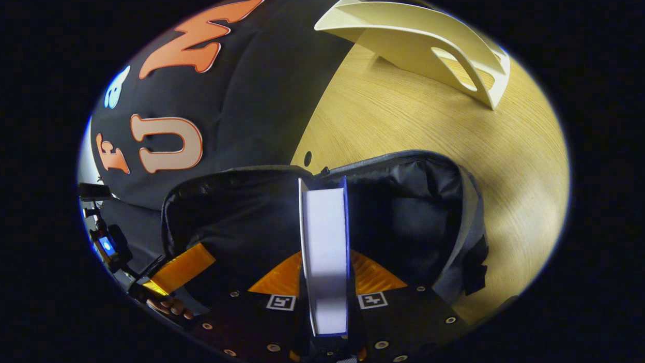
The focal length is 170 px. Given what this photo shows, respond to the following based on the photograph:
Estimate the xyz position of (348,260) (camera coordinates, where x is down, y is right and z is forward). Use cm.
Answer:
(6.4, 1.9, 10.5)

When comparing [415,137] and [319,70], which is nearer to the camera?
[415,137]

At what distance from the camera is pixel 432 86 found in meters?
0.17

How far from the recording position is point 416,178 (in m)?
0.17

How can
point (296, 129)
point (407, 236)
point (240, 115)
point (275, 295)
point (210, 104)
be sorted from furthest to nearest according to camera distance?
point (296, 129) → point (240, 115) → point (210, 104) → point (407, 236) → point (275, 295)

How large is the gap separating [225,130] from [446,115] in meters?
0.59

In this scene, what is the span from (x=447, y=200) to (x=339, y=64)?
55.3 cm

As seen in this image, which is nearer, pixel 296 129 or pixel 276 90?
pixel 276 90

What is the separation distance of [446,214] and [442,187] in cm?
3.5

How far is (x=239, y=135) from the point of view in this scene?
0.51 metres

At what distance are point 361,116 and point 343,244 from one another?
1.033 feet

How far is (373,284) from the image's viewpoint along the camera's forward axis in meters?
0.08

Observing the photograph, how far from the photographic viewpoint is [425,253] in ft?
0.48

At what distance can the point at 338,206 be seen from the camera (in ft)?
0.40

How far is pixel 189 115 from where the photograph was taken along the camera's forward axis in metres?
0.35

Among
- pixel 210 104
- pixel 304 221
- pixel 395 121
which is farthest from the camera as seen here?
pixel 210 104

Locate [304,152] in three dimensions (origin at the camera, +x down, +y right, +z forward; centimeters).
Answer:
(-12.0, -6.5, 60.1)

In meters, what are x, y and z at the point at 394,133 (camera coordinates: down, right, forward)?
(-0.092, 0.121, 0.251)

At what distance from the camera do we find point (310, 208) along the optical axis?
122mm

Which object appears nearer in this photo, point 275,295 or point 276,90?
point 275,295

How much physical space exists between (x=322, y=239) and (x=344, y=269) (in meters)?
0.03

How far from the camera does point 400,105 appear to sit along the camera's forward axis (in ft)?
0.78
